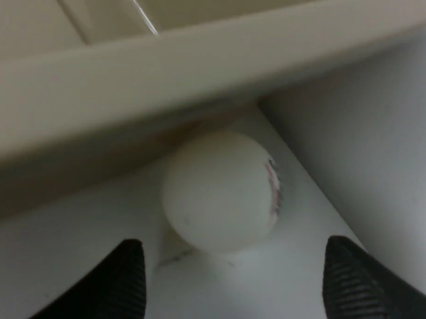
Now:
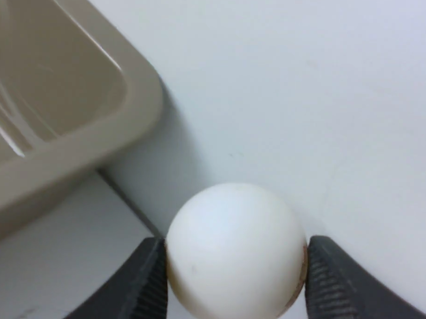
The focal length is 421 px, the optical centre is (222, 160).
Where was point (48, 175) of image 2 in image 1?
[338, 41]
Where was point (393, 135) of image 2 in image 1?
out of view
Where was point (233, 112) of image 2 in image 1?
out of view
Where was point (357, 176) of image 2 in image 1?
out of view
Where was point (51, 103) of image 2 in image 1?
[236, 2]
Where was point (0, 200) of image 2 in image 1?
[290, 58]
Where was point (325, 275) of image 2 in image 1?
on the gripper
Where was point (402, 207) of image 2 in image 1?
out of view
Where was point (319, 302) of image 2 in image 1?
on the gripper
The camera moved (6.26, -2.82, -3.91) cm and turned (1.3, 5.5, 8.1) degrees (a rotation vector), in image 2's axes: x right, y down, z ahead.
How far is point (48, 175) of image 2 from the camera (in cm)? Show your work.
Match in image 1: (338, 41)
Lens distortion: small
Corrected for the turn = (338, 41) rotated by (-1.3, -5.5, -8.1) degrees = (278, 42)
Parallax in x = 278 - 48 = 230 px
Pixels from centre = 278 - 222 = 56 px
Depth = (focal length · move right - pixels from centre · move ahead) / parallax = (421 · 6.26 - 56 · (-3.91)) / 230 = (2635.46 - (-218.96)) / 230 = 2854.42 / 230 = 12.4 cm
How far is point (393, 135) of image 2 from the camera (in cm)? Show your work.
Match in image 1: out of view, so can't triangulate
Estimated depth ≈ 11.7 cm
